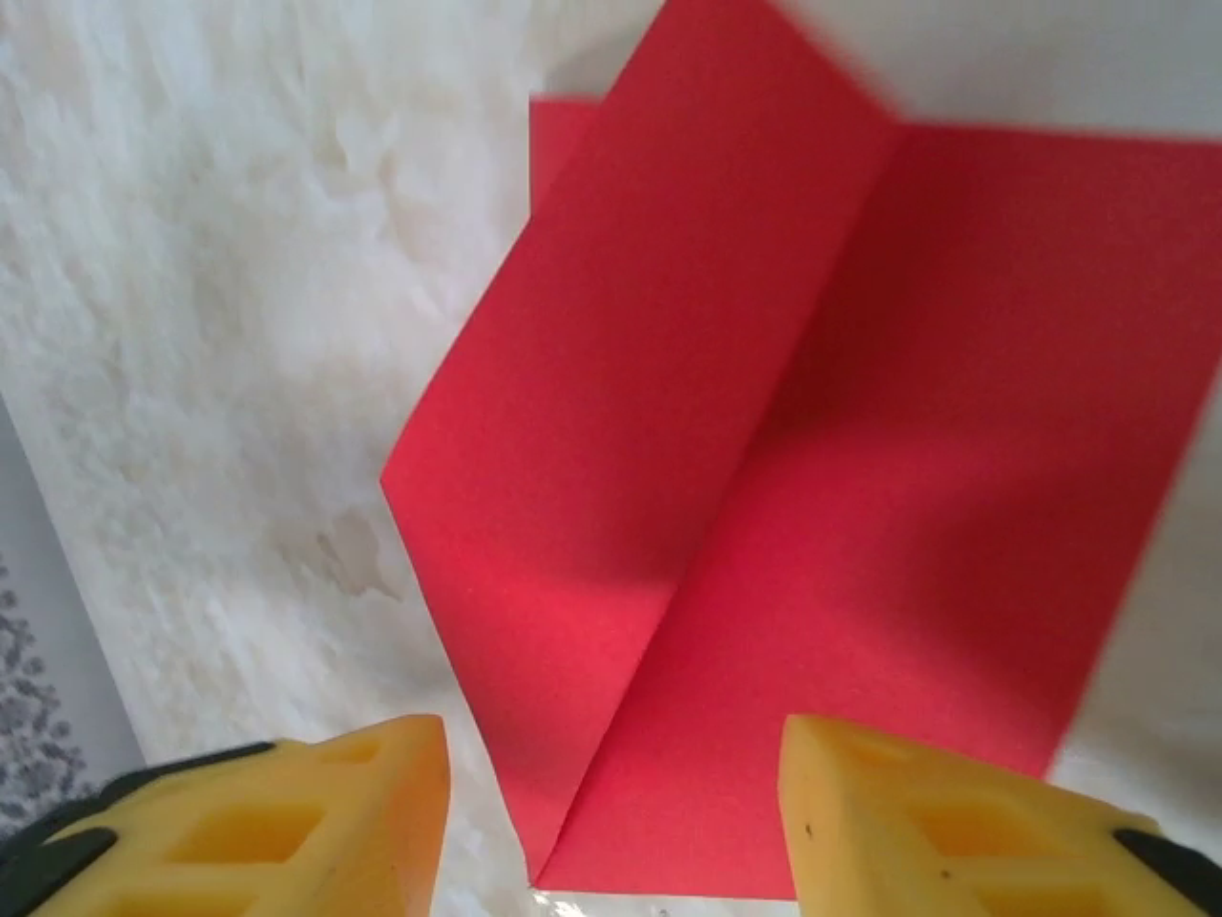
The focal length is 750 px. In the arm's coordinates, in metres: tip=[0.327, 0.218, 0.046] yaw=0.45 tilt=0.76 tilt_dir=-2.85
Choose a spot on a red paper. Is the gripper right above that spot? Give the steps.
Red paper: pixel (808, 415)
Spot straight below the gripper: (754, 646)
Error right in the image ≈ 0.005 m
Error up in the image ≈ 0.038 m
Image right, in the arm's axes = (cos(yaw), sin(yaw)) = (cos(0.45), sin(0.45)) = (0.900, 0.435)
Image up, in the arm's axes = (-sin(yaw), cos(yaw)) = (-0.435, 0.900)
Move = error right × image right + error up × image up = 0.005 × (0.900, 0.435) + 0.038 × (-0.435, 0.900) = (-0.012, 0.036) m
New position = tip + move = (0.327, 0.218) + (-0.012, 0.036) = (0.315, 0.254) m
Length of the move = √((-0.012)² + 0.036²) = 0.038 m
Lined up (within 0.02 m)? 0.038 ≥ 0.02, so no
